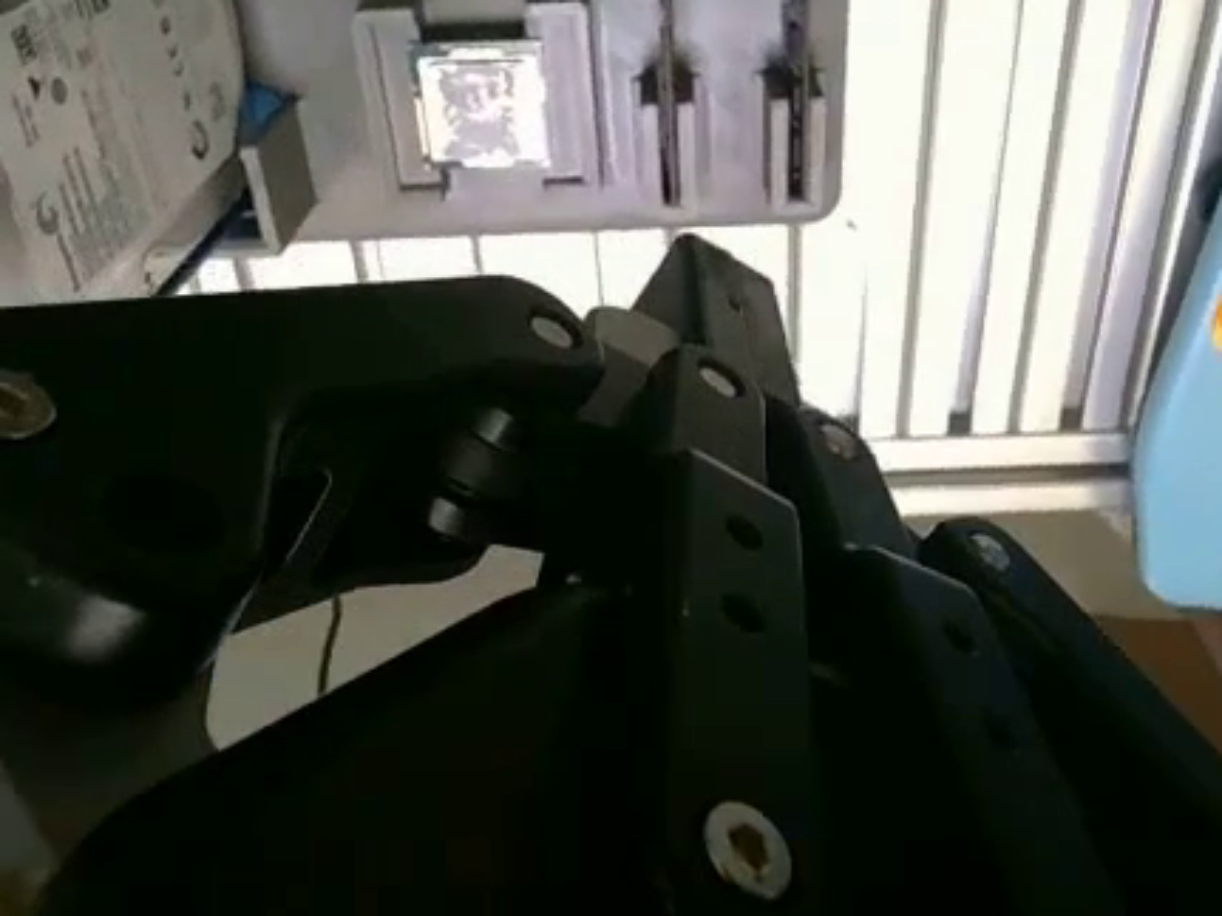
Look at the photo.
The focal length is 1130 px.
The physical width of the small silver chip at [480, 86] comes out to 4 cm.
The scene depth at the small silver chip at [480, 86] is 31 cm.
The distance between the camera and the hard drive at [7, 92] comes out to 21 cm.
